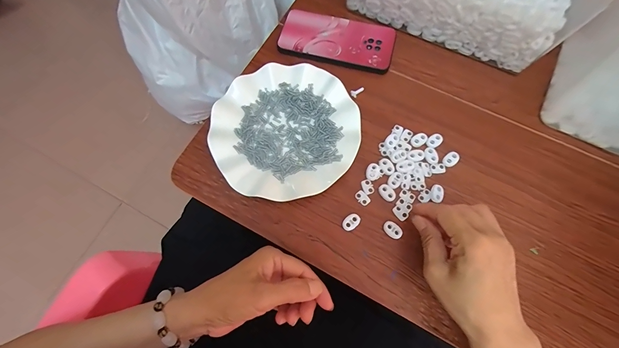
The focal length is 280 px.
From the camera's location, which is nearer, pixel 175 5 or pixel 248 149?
pixel 248 149

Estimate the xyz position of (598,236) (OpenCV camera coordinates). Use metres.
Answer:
(0.337, 0.073, 0.330)

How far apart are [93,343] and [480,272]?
0.350 metres

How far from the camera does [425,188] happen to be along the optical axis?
34.9cm

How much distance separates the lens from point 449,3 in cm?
35.7

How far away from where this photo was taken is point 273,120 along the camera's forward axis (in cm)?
37.7

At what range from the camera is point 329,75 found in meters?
0.376

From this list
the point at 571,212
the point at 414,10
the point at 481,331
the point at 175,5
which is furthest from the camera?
the point at 175,5

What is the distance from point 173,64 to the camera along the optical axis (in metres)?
0.662

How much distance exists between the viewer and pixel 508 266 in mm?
245

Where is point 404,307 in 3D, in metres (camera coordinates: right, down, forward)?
(0.103, 0.145, 0.308)

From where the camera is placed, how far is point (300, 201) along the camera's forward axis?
347 mm

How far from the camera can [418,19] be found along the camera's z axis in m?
0.400

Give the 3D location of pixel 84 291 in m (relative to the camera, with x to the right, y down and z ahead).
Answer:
(-0.284, 0.148, 0.357)

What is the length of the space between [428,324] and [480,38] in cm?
36.5

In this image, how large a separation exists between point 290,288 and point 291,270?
0.027 meters

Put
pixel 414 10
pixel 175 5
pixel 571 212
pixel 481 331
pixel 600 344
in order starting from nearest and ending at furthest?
pixel 481 331
pixel 600 344
pixel 571 212
pixel 414 10
pixel 175 5

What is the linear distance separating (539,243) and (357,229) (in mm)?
212

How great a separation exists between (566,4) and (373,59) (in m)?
0.241

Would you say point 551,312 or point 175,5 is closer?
point 551,312

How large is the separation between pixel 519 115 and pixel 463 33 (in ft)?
0.440

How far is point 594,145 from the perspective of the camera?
0.361 meters
